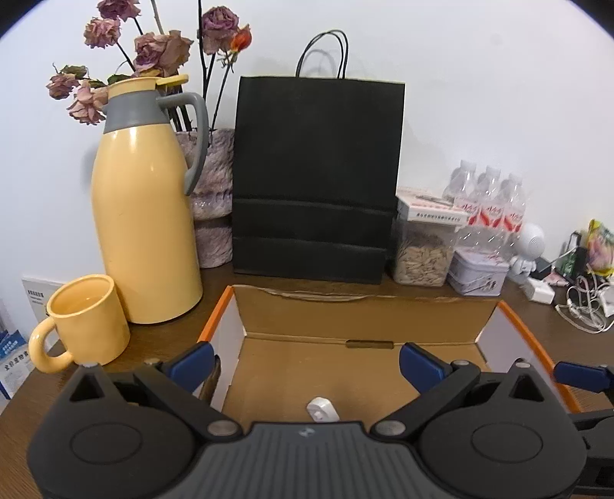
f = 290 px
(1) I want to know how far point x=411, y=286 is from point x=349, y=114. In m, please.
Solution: Straight line: 0.297 m.
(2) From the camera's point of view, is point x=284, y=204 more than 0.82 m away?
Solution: No
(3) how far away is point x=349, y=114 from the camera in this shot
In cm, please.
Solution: The depth is 36.2 cm.
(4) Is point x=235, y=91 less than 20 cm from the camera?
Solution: No
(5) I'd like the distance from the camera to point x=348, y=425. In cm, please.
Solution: Roughly 6.1 cm.
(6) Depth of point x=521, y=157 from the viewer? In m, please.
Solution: I'd say 0.447 m.
